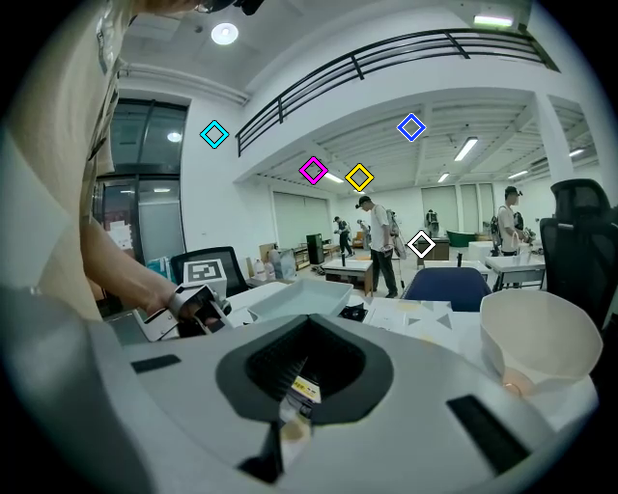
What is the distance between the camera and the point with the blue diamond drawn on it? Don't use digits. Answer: One hundred eighty-seven centimetres.
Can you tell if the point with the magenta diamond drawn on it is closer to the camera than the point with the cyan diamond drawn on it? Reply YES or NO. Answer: NO.
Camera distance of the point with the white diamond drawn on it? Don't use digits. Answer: Three hundred seven centimetres.
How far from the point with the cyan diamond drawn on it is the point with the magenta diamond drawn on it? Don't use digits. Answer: Two hundred sixty-five centimetres.
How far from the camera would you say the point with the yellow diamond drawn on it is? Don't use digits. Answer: Four hundred twenty-four centimetres.
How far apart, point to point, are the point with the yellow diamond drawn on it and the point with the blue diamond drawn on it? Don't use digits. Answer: Two hundred thirty-eight centimetres.
